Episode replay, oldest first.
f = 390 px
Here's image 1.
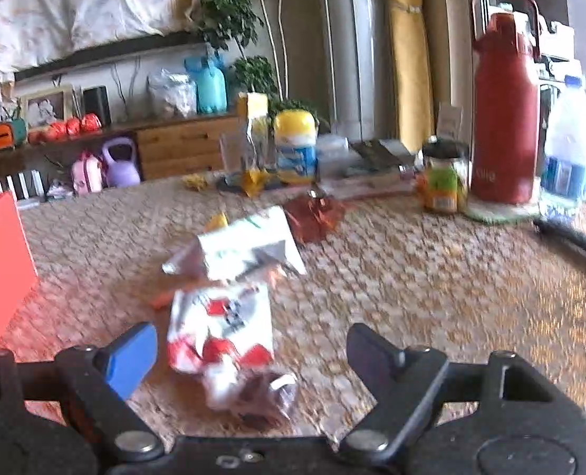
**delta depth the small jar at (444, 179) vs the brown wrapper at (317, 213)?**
From the viewpoint, the small jar at (444, 179) is farther than the brown wrapper at (317, 213) by approximately 60 millimetres.

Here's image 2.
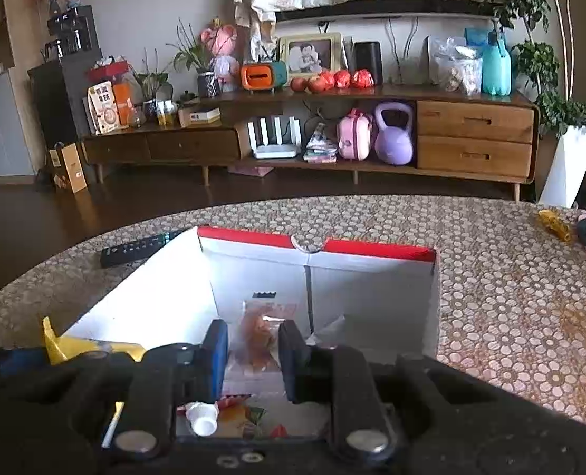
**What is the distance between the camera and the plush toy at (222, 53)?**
From the lens, the plush toy at (222, 53) is about 1879 millimetres away.

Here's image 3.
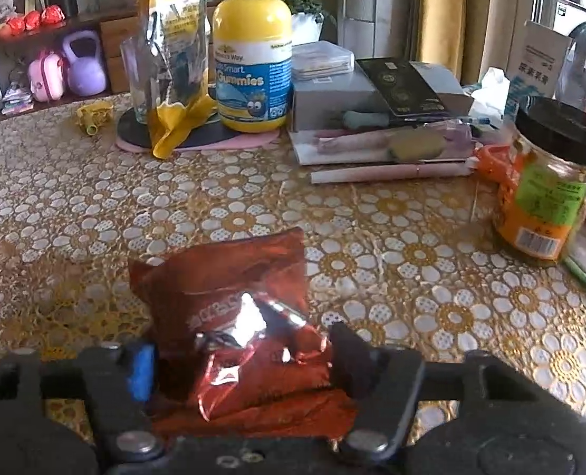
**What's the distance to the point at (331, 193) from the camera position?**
From the viewpoint of this photo, the point at (331, 193) is 257 millimetres away.

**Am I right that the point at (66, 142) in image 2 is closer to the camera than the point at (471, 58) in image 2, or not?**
No.

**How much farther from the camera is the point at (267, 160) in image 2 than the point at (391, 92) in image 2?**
The depth offset of the point at (267, 160) in image 2 relative to the point at (391, 92) in image 2 is 362 millimetres.

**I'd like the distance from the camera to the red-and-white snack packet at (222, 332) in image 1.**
The z-distance from the camera to the red-and-white snack packet at (222, 332) in image 1 is 248 millimetres.

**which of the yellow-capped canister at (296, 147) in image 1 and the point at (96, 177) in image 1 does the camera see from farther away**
Between the yellow-capped canister at (296, 147) in image 1 and the point at (96, 177) in image 1, the greater distance from the camera belongs to the point at (96, 177) in image 1.

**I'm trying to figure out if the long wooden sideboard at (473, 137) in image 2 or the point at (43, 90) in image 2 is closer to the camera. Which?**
Between the long wooden sideboard at (473, 137) in image 2 and the point at (43, 90) in image 2, the lens is nearest to the long wooden sideboard at (473, 137) in image 2.

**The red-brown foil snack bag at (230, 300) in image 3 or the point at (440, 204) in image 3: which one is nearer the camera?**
Between the point at (440, 204) in image 3 and the red-brown foil snack bag at (230, 300) in image 3, the nearer to the camera turns out to be the red-brown foil snack bag at (230, 300) in image 3.

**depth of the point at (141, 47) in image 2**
The depth of the point at (141, 47) in image 2 is 2114 millimetres.

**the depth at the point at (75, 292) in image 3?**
The image puts the point at (75, 292) in image 3 at a depth of 184 millimetres.

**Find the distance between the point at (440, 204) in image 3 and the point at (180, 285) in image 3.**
Measured point to point, the point at (440, 204) in image 3 and the point at (180, 285) in image 3 are 195 millimetres apart.

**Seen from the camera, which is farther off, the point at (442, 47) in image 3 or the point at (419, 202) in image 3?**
Looking at the point at (442, 47) in image 3 and the point at (419, 202) in image 3, the one further back is the point at (442, 47) in image 3.

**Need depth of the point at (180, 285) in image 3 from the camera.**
The distance between the lens and the point at (180, 285) in image 3 is 108 millimetres.

